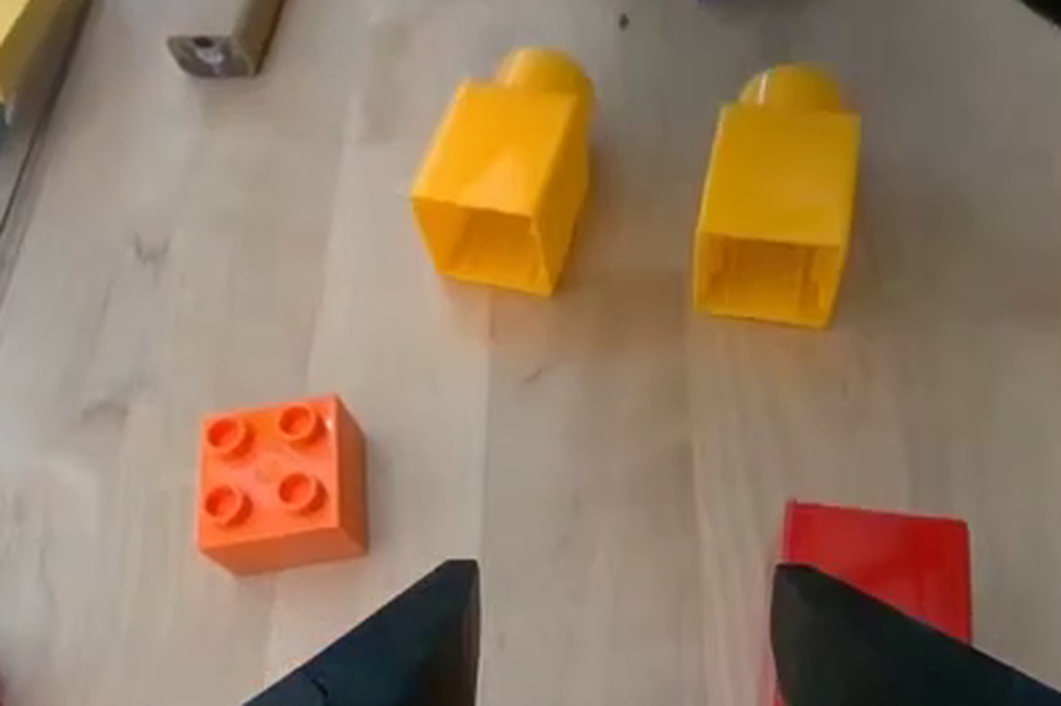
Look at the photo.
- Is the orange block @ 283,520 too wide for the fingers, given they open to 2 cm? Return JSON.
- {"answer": true}
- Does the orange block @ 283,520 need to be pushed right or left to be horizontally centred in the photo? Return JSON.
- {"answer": "right"}
